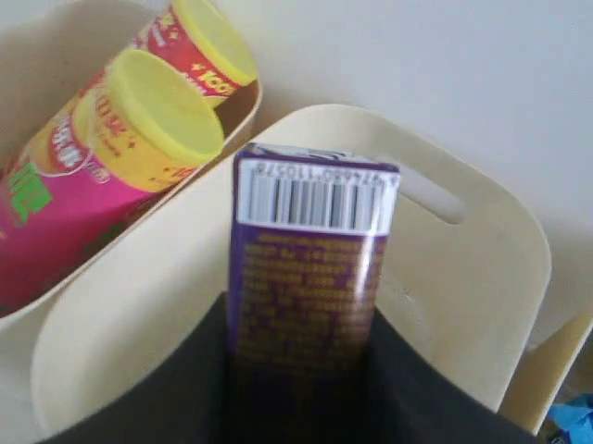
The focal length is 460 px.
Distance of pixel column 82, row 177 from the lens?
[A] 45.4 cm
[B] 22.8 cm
[B] 22.8 cm
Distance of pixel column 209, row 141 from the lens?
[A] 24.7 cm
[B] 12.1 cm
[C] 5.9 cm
[A] 24.7 cm
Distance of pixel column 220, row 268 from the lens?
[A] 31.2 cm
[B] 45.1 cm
[A] 31.2 cm
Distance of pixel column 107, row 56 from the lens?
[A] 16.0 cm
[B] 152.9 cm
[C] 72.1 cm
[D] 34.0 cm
[D] 34.0 cm
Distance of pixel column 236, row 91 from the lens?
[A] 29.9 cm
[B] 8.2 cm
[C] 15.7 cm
[A] 29.9 cm
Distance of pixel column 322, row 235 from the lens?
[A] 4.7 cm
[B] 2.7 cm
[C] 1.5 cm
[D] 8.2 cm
[D] 8.2 cm
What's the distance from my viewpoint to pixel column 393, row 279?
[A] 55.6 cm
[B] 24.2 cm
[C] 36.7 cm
[C] 36.7 cm
